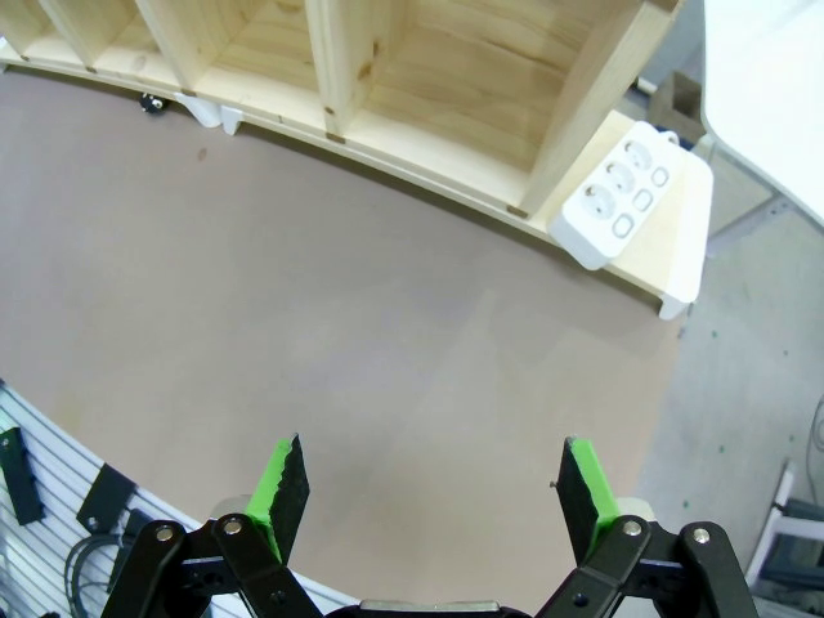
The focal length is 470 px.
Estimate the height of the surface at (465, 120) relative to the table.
72 millimetres
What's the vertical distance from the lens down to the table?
452 millimetres
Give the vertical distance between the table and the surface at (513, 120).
73 millimetres
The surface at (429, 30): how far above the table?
77 millimetres
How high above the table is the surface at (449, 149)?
70 millimetres
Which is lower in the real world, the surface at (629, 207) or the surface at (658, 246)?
The surface at (658, 246)
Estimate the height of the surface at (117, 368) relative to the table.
0 millimetres
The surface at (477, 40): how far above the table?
83 millimetres
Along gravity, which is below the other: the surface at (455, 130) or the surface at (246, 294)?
The surface at (246, 294)
